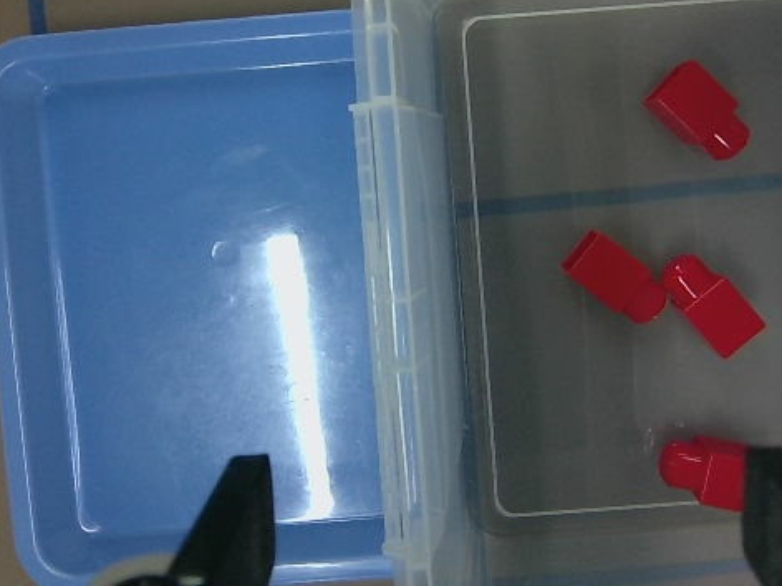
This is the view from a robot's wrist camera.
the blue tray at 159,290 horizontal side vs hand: Left.
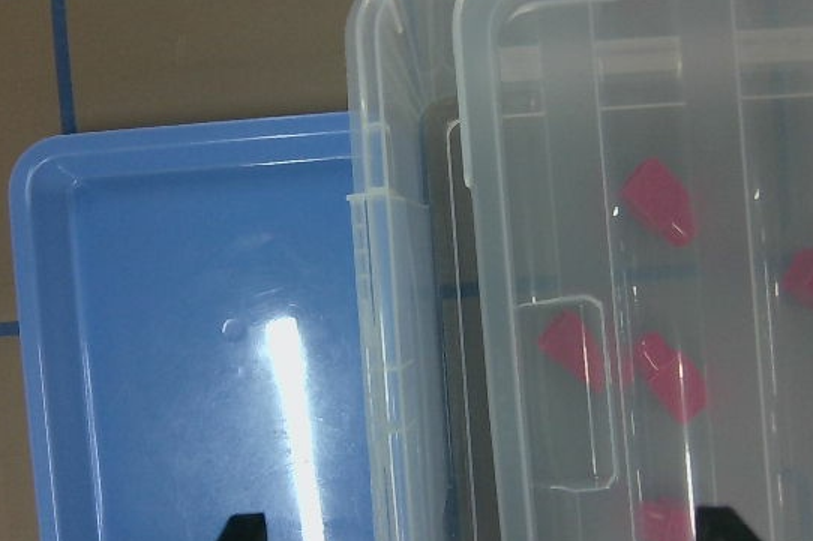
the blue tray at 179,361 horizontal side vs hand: Left.
